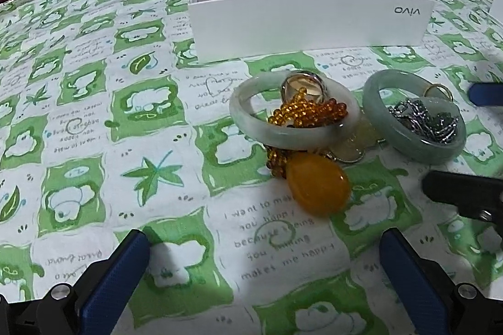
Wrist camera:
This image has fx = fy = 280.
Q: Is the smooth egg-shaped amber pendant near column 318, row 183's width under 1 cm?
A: No
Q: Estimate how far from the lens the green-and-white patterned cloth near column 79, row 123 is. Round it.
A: 15 cm
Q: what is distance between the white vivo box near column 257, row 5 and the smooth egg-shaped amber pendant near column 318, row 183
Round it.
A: 11 cm
